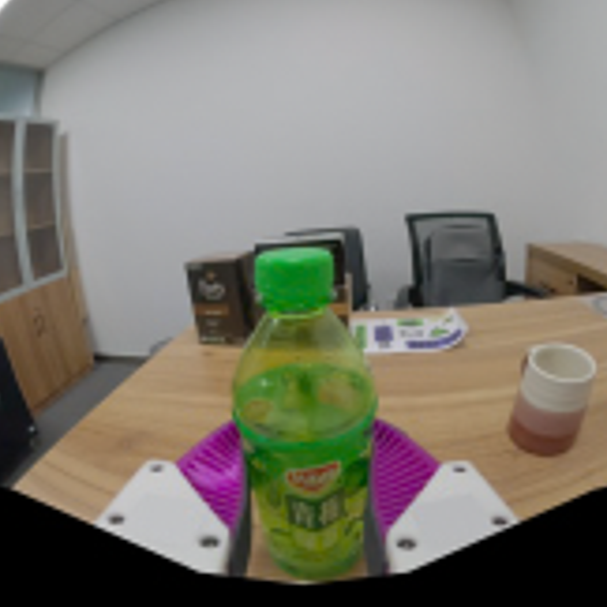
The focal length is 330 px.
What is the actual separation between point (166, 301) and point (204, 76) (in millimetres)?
1401

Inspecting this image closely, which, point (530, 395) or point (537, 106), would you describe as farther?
point (537, 106)

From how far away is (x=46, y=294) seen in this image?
177.6cm

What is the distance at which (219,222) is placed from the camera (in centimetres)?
174.0

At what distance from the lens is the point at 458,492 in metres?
0.076

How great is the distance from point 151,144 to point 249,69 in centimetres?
73.6

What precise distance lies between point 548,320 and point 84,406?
7.659 ft

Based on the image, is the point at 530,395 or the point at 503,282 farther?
the point at 503,282

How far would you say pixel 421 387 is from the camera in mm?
369

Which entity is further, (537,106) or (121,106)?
(121,106)

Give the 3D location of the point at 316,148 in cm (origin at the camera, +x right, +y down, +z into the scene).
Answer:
(6.7, -79.9, 155.5)

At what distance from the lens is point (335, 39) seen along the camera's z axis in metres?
1.343

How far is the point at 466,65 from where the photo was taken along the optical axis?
126.9cm

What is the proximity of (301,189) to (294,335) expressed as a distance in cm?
164.1

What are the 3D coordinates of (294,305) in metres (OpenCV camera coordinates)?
(-0.003, 0.001, 0.097)

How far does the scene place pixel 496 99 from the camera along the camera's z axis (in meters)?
1.302

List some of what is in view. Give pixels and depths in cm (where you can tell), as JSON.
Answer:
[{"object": "green plastic bottle", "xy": [305, 414], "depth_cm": 9.4}, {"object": "desk", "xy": [597, 267]}, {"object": "white cup", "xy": [556, 391], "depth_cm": 19.7}, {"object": "wooden table", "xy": [447, 395], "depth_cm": 34.3}, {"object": "wooden cabinet", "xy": [28, 245], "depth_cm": 160.4}]

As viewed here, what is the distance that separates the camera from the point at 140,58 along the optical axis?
58.40 inches
